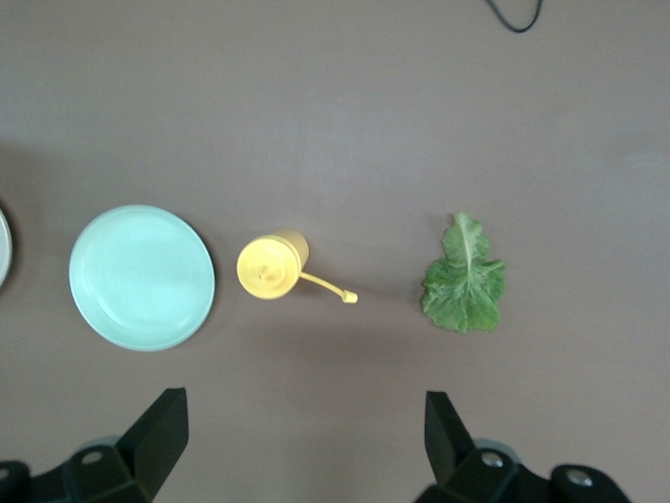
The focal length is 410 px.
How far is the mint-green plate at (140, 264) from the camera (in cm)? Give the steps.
True size ≈ 20.1 cm
Edges: (141, 205), (141, 350)
Size in the image = 350 - 205 = 145 px
Distance = focal length * true size / size in the image = 410 * 20.1 / 145 = 56.8 cm
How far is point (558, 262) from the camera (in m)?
0.574
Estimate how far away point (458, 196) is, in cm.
56.3
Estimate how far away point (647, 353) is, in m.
0.589
